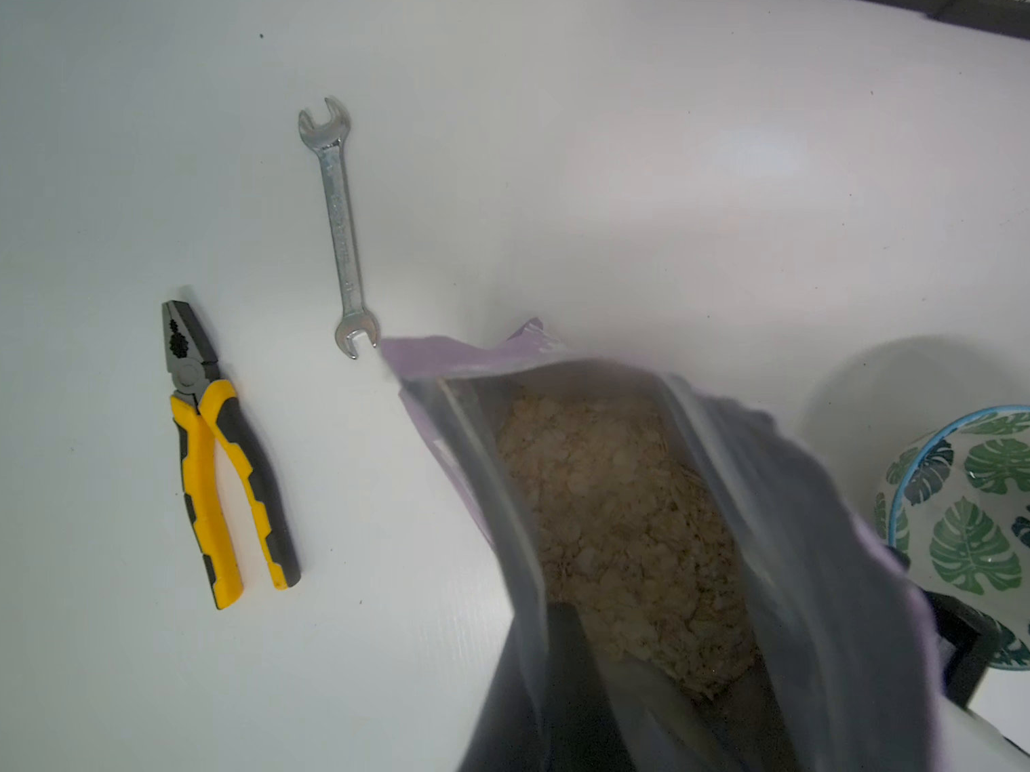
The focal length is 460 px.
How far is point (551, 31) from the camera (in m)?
0.285
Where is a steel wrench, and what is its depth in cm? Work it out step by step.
Location: (324, 137)
Endpoints: (323, 123), (358, 332)
Apparent size = sqrt((358 - 323)**2 + (332 - 123)**2) = 212 px
True size ~ 12.3 cm
Distance = focal length * true size / apparent size = 460 * 12.3 / 212 = 26.7 cm
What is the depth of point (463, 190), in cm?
28.5
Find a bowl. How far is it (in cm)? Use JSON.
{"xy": [1007, 510], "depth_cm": 26.7}
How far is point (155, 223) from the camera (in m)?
0.288
